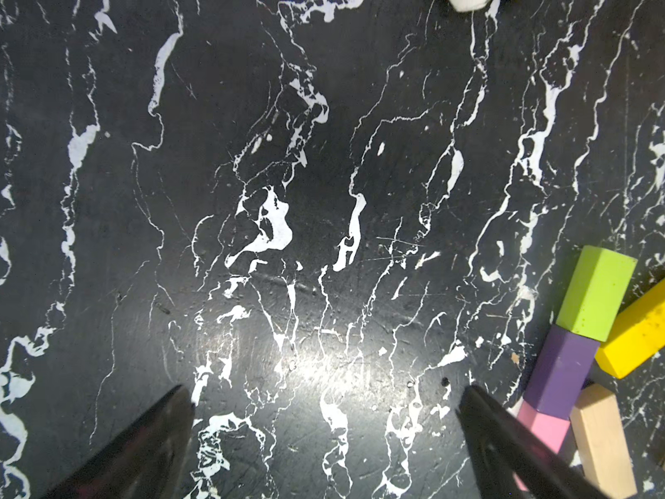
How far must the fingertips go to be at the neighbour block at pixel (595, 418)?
24.6 cm
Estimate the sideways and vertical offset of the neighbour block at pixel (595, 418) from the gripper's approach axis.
Right by 20.3 cm and down by 12.0 cm
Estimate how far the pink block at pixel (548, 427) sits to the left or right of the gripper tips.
Right by 16.4 cm
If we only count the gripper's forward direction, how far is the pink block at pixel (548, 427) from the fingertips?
6.7 cm
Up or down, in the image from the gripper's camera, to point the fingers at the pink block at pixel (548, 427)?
Down
